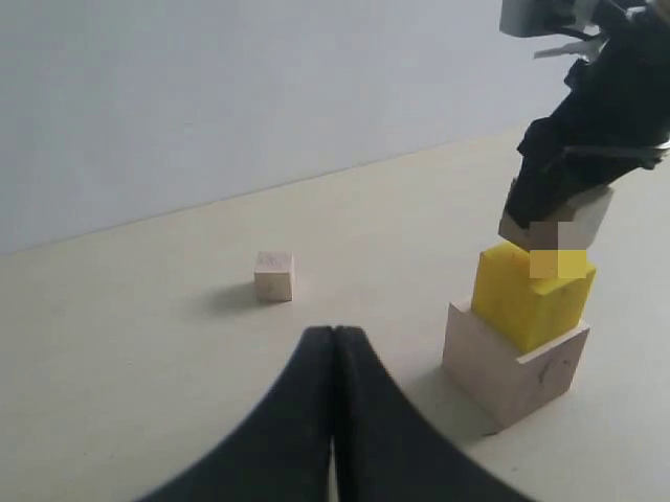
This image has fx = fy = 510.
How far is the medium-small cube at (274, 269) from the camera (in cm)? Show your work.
Physical size ≈ 5.3 cm
Edge pixels: (274, 252), (274, 300)
Size in the image = 300 - 252 = 48 px
Distance = focal length * physical size / size in the image = 510 * 5.3 / 48 = 56.3 cm
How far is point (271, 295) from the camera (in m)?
0.57
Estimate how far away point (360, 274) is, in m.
0.61
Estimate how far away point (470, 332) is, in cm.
43.3
